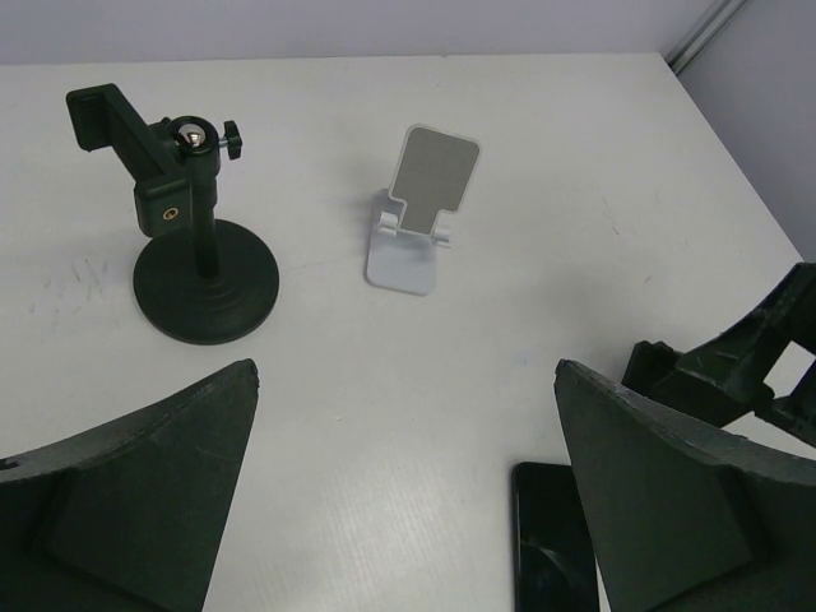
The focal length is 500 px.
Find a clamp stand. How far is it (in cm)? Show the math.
Pixel: (437, 160)
Edge pixels: (391, 289), (442, 132)
Span in pixels = sqrt((442 - 391)^2 + (289 - 132)^2) = 165 px
Physical span ≈ 14.4 cm
Depth = focal length * physical span / span in pixels = 500 * 14.4 / 165 = 43.6 cm
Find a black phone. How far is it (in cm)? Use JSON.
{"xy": [556, 579], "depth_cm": 39.4}
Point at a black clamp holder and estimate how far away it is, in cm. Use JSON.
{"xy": [205, 274], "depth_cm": 39.0}
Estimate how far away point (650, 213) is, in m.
0.618
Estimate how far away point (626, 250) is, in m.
0.577
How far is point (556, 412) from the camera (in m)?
0.463
